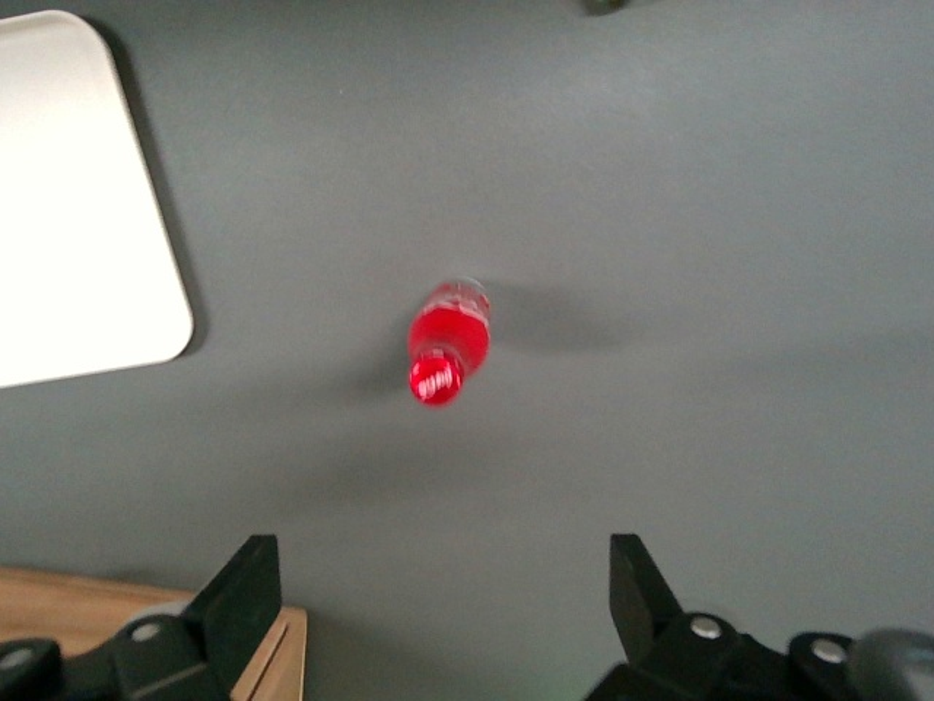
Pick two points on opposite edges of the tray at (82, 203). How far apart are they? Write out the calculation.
True size ~ 26.1 cm
Opposite edges: (97, 32), (97, 373)
Apparent size = 373 - 32 = 341 px
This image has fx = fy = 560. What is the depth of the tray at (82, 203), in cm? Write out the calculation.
Distance from the camera = focal length * true size / apparent size = 560 * 26.1 / 341 = 42.9 cm
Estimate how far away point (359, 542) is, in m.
0.51
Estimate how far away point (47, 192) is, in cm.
43.4
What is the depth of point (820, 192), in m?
0.42
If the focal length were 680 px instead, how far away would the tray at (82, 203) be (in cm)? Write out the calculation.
Distance from the camera = focal length * true size / apparent size = 680 * 26.1 / 341 = 52.0 cm
